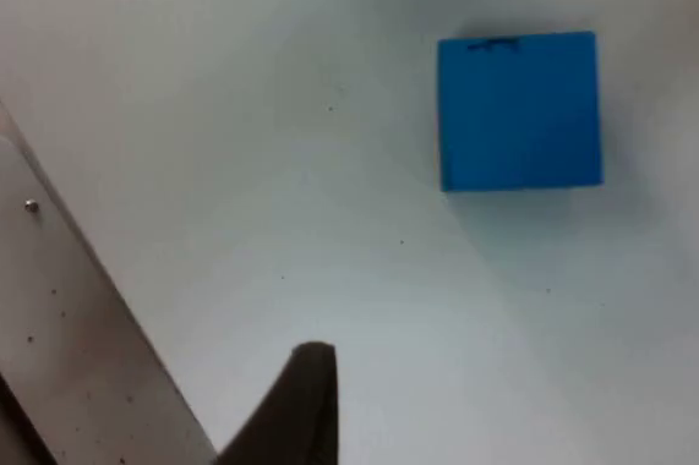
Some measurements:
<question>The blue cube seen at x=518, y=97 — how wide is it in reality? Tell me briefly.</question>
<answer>The breadth of the blue cube seen at x=518, y=97 is about 4.8 centimetres.</answer>
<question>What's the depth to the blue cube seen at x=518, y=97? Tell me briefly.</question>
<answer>The blue cube seen at x=518, y=97 sits 23.2 centimetres from the camera.</answer>
